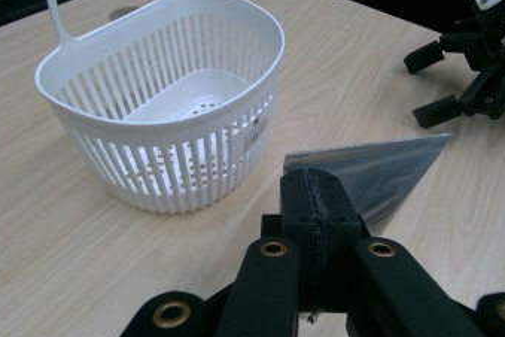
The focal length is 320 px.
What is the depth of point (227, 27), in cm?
27.2
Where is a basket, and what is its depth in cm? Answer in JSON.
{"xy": [158, 85], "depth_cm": 27.5}
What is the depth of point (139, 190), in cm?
21.4
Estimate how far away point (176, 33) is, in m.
0.27
